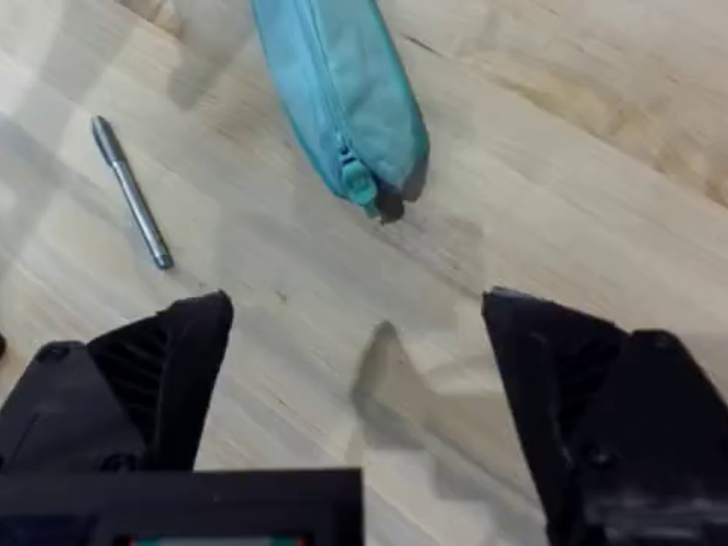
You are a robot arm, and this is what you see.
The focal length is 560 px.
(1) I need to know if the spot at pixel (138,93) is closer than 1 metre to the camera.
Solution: yes
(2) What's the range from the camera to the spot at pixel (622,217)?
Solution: 0.363 metres
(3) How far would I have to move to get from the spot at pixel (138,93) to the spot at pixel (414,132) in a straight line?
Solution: 0.246 metres
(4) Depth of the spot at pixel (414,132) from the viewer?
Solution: 0.355 metres
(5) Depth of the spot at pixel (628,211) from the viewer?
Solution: 0.362 metres
